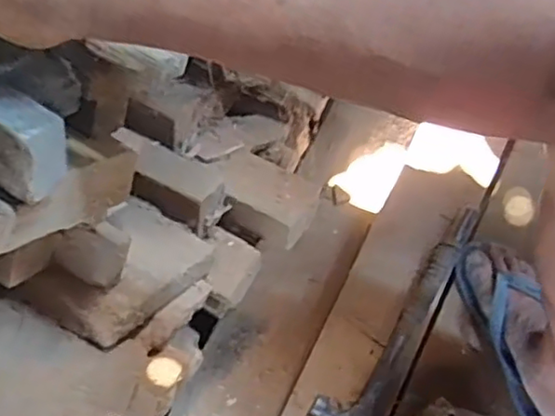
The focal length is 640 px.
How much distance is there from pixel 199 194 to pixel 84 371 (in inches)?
8.73

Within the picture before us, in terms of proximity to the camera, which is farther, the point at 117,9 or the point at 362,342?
the point at 362,342

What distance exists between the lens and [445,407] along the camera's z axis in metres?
0.769

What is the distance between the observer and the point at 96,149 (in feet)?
1.478

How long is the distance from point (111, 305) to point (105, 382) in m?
0.069

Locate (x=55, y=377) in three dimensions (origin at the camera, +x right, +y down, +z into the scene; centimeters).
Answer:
(-18.8, 14.4, 54.0)

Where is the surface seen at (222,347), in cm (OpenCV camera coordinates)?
(-7.9, 19.9, 90.5)

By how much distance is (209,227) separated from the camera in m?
0.740

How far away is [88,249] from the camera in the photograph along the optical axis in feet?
1.822

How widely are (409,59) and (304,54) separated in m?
0.051

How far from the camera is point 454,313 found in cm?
84.1

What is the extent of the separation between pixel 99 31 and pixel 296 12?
10.2 cm

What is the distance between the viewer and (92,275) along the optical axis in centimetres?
56.6

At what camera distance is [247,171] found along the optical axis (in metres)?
0.743

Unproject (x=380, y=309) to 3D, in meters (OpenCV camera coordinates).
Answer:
(0.136, 0.134, 0.834)

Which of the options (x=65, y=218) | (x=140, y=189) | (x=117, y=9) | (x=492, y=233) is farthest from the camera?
(x=492, y=233)

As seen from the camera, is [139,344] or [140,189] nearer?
[139,344]

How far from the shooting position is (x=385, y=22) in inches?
11.89

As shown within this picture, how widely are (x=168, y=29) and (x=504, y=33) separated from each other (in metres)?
0.164

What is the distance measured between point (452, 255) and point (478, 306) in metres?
0.078

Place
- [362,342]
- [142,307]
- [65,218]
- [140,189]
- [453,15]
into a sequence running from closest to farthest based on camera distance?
[453,15] < [65,218] < [142,307] < [140,189] < [362,342]

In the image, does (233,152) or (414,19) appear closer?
(414,19)

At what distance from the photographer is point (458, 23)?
29.3 cm
